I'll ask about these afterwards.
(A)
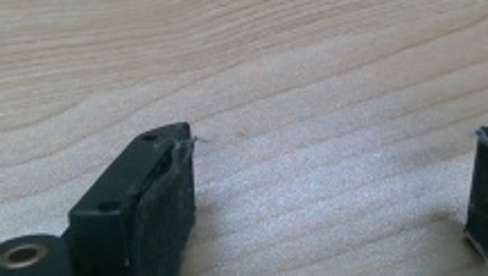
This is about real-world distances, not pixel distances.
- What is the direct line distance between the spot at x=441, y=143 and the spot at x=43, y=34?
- 109 millimetres
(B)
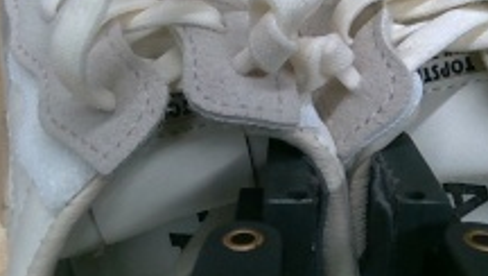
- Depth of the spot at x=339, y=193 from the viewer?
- 87 millimetres
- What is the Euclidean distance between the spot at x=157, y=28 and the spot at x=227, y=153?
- 26 millimetres
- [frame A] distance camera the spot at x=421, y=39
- 131 millimetres
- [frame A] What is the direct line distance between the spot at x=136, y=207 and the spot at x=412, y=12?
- 102 millimetres
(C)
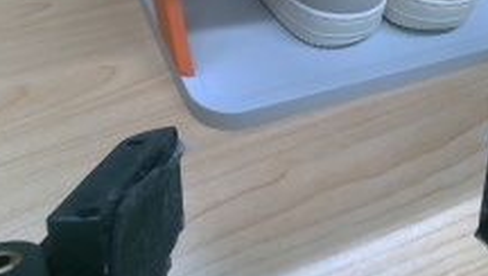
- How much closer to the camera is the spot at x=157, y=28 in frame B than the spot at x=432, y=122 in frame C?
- 161 millimetres
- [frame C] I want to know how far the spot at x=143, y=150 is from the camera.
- 90 millimetres
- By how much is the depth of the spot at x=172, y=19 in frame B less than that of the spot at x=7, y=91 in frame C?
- 155 millimetres
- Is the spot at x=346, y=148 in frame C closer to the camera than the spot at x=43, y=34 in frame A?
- no
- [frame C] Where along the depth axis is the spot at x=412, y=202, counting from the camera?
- 220 millimetres
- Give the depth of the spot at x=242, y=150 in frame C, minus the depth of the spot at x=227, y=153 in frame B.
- 139 millimetres
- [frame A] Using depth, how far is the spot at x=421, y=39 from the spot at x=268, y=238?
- 70 millimetres
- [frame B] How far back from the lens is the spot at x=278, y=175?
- 82 millimetres
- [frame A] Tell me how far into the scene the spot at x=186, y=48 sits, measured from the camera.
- 134 millimetres
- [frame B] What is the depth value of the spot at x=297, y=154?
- 88 millimetres
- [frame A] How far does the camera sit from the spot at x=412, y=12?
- 136 millimetres
